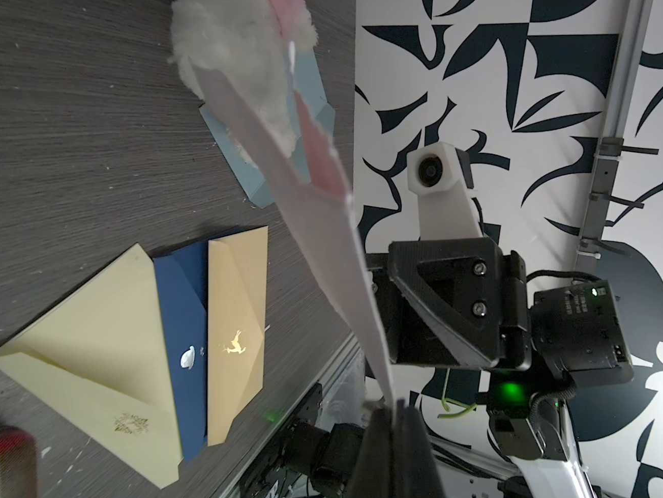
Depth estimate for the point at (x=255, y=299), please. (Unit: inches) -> 18.6
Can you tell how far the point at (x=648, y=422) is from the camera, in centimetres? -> 57.5
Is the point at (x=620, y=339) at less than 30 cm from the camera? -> Yes
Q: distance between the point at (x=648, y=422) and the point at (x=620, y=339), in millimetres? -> 636
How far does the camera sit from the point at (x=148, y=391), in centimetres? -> 35.5
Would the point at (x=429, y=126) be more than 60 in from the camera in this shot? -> No
